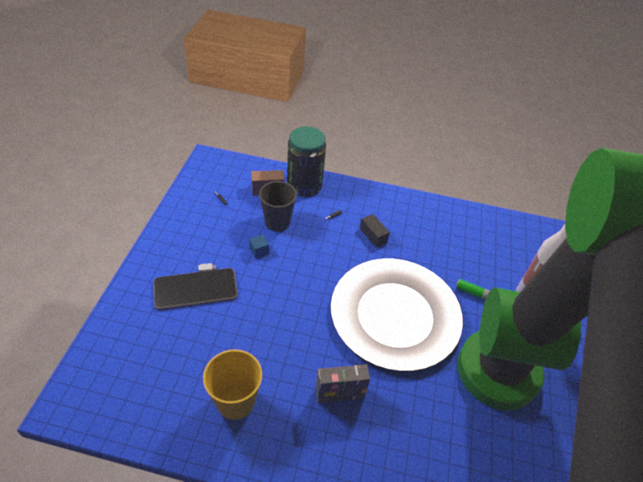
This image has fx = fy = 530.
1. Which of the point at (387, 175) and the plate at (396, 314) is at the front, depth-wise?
The plate at (396, 314).
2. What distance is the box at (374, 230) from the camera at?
About 110.1cm.
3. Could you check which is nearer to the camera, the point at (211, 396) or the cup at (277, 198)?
The point at (211, 396).
